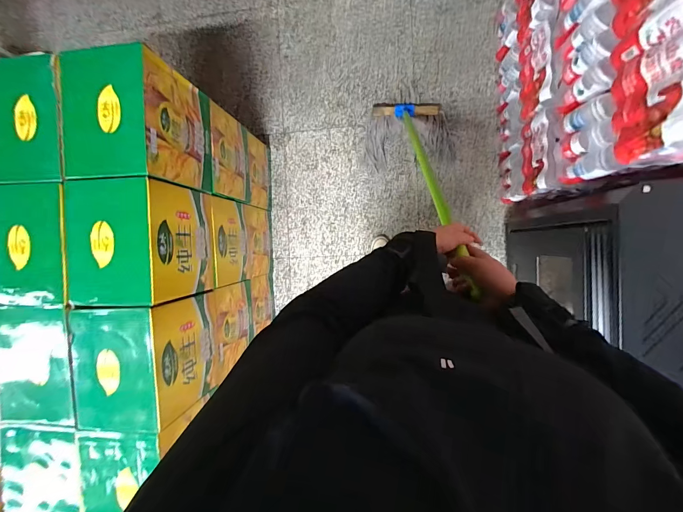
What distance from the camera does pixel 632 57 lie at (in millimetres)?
605

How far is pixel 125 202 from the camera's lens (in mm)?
821

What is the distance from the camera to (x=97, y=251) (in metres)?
0.725

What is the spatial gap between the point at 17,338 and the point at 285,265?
2.987ft

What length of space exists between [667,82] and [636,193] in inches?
8.24

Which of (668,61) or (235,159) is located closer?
(668,61)

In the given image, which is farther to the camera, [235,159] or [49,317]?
[235,159]

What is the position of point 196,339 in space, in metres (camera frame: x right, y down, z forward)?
(-0.408, 0.235, 0.876)

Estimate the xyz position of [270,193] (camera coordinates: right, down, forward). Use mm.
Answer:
(-335, -297, 1475)

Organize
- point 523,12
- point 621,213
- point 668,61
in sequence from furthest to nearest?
1. point 523,12
2. point 621,213
3. point 668,61

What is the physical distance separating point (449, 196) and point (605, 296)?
76.9 cm

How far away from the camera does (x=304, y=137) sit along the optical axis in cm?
147.1

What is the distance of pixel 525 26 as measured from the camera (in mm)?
1048

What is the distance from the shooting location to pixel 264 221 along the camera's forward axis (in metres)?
1.397

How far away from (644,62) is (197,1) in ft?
6.031

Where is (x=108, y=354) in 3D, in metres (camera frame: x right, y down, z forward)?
(-0.520, 0.220, 0.698)

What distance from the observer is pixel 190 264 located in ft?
2.811

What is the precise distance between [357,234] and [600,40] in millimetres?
984

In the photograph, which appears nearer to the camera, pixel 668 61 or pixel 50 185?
pixel 668 61

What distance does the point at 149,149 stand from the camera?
2.368ft

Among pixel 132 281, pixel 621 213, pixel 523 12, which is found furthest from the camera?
pixel 523 12

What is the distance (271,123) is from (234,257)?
0.756 meters

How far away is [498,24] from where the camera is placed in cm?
131.2
